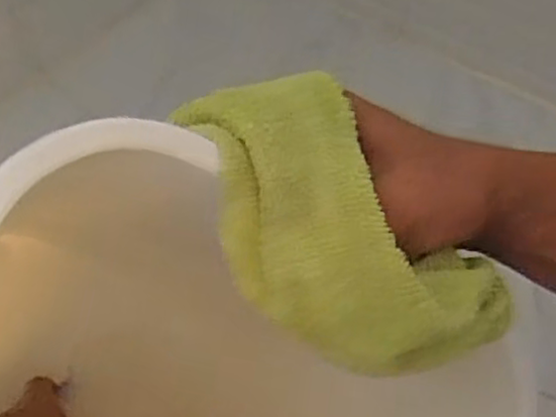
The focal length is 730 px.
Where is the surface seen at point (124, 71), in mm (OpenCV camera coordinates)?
(-197, -177, 931)

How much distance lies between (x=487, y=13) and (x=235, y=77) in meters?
0.369

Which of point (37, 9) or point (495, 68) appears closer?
point (37, 9)

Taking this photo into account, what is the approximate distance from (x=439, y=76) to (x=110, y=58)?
0.446m

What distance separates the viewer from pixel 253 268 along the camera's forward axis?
0.873 ft

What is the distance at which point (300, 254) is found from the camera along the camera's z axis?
0.248 m

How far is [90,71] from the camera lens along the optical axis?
903 millimetres

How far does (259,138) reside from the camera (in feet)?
0.816

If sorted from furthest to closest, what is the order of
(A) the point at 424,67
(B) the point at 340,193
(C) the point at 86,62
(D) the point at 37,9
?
(A) the point at 424,67, (C) the point at 86,62, (D) the point at 37,9, (B) the point at 340,193

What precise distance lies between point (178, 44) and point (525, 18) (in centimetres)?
46.1

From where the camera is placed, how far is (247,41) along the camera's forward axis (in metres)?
1.070

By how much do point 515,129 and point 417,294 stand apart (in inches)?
29.98

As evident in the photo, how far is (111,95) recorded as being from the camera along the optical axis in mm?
932

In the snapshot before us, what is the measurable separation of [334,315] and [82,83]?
2.359ft

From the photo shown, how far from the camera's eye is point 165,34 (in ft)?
3.283

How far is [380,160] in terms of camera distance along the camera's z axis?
0.861 ft

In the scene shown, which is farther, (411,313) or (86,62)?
(86,62)

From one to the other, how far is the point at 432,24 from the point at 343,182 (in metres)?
0.771

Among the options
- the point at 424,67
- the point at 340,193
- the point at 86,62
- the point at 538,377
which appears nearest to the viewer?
the point at 340,193

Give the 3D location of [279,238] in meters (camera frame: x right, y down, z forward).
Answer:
(0.000, 0.010, 0.249)

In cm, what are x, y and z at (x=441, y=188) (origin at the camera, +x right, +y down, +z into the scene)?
(6.0, -0.7, 26.9)

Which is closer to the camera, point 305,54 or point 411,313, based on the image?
point 411,313

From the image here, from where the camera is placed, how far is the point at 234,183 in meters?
0.249
